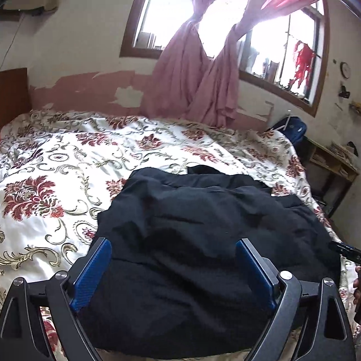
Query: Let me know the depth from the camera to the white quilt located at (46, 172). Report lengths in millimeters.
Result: 366mm
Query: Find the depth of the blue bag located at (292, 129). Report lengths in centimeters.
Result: 108.7cm
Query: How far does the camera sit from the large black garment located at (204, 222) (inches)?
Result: 8.8in
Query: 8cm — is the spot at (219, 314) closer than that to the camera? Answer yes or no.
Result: no
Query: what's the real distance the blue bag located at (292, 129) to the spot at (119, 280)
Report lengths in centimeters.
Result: 141.9cm
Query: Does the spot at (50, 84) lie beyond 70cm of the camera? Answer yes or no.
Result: yes
